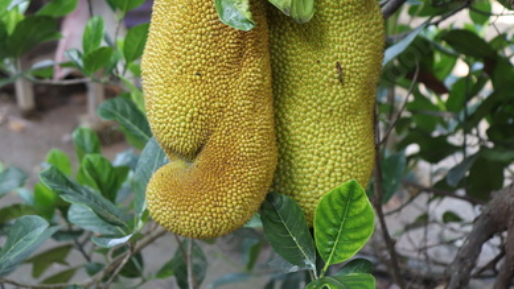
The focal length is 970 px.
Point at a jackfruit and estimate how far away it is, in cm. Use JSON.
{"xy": [208, 100], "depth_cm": 112.9}
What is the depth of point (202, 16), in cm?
112.9
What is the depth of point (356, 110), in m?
1.162
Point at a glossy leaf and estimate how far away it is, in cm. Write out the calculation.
Position in the image: (342, 223)
Edges: (325, 268), (354, 181)
Span in pixels = √((354 − 325)² + (268 − 181)²) = 92 px
Physical span ≈ 10.8 cm
Depth = focal length × physical span ÷ span in pixels = 970 × 10.8 ÷ 92 = 113.9 cm
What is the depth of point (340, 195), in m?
1.122
